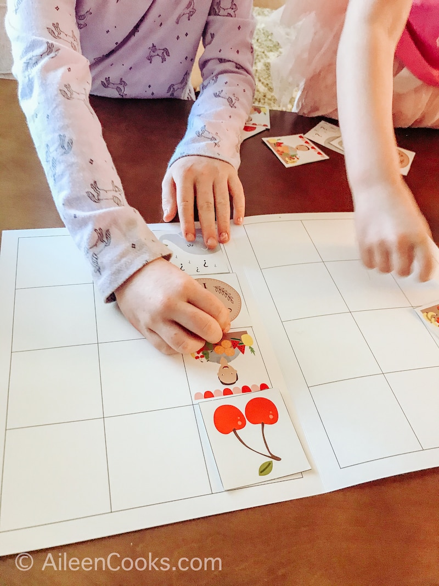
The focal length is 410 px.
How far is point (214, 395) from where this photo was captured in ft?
1.23

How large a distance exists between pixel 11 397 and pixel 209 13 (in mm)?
703

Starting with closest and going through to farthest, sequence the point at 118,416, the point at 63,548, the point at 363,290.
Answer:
the point at 63,548 → the point at 118,416 → the point at 363,290

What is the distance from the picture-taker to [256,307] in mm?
458

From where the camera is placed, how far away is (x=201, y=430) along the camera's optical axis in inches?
13.7

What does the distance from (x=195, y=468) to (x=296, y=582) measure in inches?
4.1

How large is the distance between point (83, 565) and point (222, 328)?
228 mm

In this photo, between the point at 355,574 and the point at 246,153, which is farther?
the point at 246,153

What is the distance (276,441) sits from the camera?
352mm

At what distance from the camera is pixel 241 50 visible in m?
0.71

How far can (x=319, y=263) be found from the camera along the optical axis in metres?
0.52

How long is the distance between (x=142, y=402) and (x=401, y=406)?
0.24 m

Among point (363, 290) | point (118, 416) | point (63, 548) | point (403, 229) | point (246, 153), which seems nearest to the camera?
point (63, 548)

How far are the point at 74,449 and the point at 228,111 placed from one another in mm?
541

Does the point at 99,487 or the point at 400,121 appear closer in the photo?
the point at 99,487

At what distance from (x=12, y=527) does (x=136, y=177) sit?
45cm

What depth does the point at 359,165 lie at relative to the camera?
47cm

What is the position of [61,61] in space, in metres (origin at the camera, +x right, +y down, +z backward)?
(-0.19, -0.28, -0.49)

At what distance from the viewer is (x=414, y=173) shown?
69 cm

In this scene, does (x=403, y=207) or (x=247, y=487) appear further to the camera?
(x=403, y=207)

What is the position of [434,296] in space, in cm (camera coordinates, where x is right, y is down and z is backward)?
(26, 0, -50)

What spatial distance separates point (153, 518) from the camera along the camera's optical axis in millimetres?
300

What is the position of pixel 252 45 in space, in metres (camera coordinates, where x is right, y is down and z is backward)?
(0.06, -0.44, -0.74)
